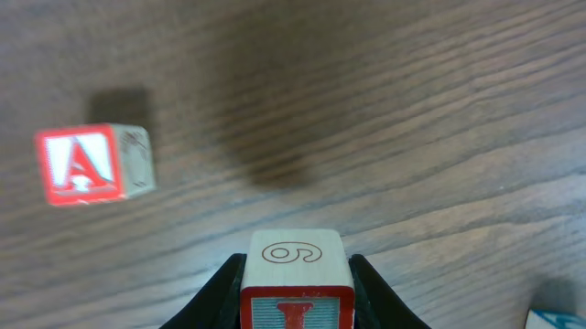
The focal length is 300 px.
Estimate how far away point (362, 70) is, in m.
0.150
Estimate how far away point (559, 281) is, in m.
0.165
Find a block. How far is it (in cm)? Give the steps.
Position in the image: (298, 282)
Edges: (243, 279), (352, 279)
Size in pixels = 352 - 243 = 109 px
Actual size ≈ 2.9 cm
Depth = focal length × actual size / size in pixels = 300 × 2.9 / 109 = 8.0 cm
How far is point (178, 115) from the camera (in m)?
0.146
